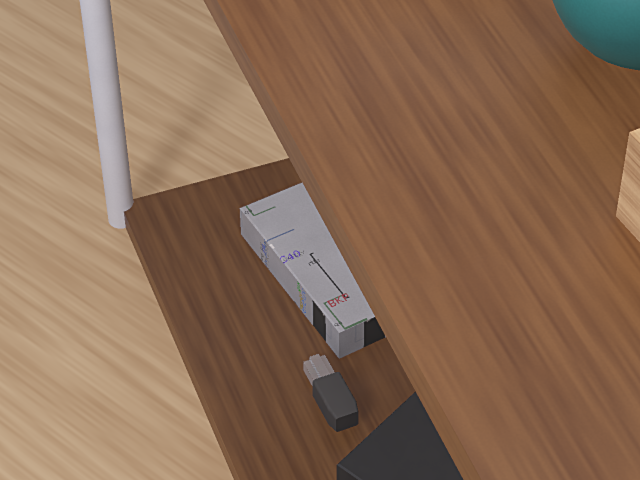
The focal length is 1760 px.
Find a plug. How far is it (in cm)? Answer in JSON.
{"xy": [331, 394], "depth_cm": 85.9}
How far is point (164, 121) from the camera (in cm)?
103.9
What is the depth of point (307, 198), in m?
0.944
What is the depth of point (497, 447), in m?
0.483
